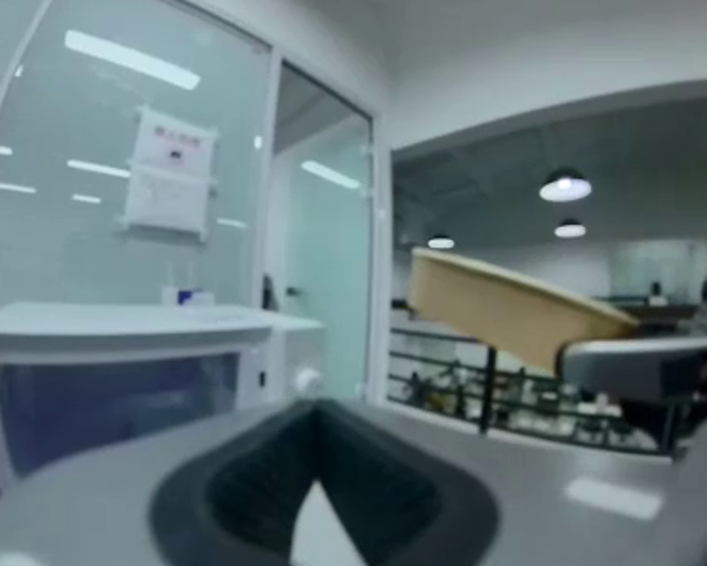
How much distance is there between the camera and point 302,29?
135.1 cm

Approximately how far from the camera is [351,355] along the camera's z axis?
1836mm

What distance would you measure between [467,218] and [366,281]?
4.93 meters

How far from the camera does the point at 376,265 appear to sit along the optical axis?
6.131ft

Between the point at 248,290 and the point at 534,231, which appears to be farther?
the point at 534,231

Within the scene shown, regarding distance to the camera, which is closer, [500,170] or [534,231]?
[500,170]

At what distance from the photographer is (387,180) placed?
6.510 feet

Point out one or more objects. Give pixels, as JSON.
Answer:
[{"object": "microwave", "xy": [109, 372]}]

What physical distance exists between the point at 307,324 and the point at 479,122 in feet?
6.00

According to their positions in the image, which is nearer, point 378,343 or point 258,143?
point 258,143

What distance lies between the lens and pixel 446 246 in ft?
20.25

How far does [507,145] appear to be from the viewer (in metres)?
3.76

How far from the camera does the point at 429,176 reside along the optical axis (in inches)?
196.52

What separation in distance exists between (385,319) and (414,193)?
4.05 m

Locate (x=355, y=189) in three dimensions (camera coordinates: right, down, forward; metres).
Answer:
(0.021, -0.617, 1.844)

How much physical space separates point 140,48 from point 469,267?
139.3 cm

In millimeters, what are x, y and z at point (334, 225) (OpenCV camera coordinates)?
(-112, -348, 1720)

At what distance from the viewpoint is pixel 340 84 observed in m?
1.58
